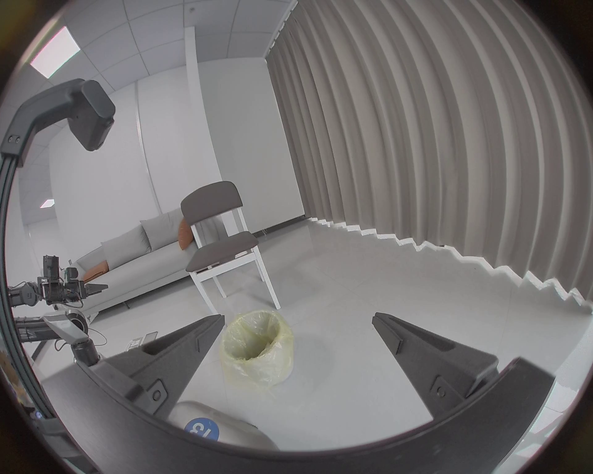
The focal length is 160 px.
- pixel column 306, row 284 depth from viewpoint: 1.07 m.
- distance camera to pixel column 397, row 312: 0.65 m.
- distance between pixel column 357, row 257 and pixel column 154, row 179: 2.60 m.
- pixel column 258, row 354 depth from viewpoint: 0.57 m.
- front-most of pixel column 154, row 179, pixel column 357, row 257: Pixel column 357, row 257.
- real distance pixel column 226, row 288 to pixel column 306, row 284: 0.69 m.
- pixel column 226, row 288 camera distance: 1.26 m.
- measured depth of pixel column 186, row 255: 1.30 m.
